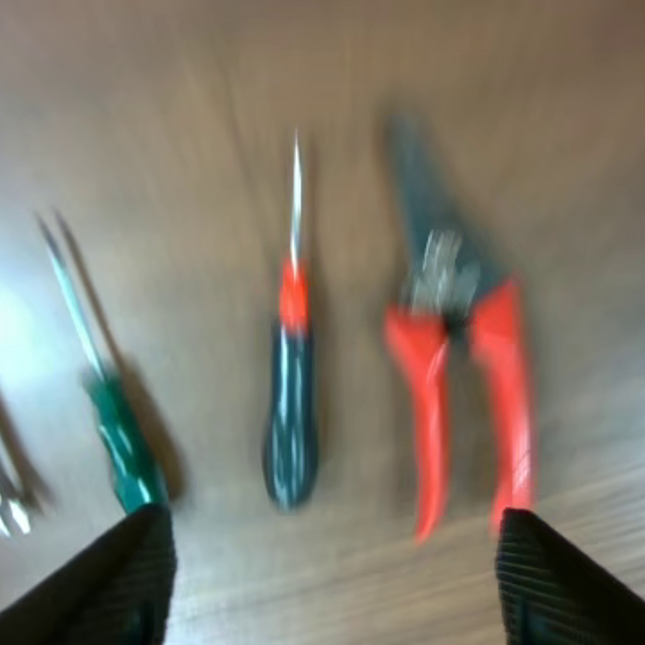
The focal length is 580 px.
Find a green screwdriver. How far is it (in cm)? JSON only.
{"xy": [138, 484], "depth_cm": 23.8}
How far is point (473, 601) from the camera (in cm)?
25.4
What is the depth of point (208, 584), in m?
0.262
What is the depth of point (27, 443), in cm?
25.8
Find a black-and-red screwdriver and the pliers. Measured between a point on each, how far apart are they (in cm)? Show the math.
Black-and-red screwdriver: at (291, 457), depth ~ 22.8 cm
Pliers: at (457, 298), depth ~ 22.1 cm
Offset across the image ~ 8.9 cm
Depth offset = 22.8 - 22.1 = 0.7 cm
Distance = sqrt(offset across the image**2 + depth offset**2) = sqrt(8.9**2 + 0.7**2) = 8.9 cm
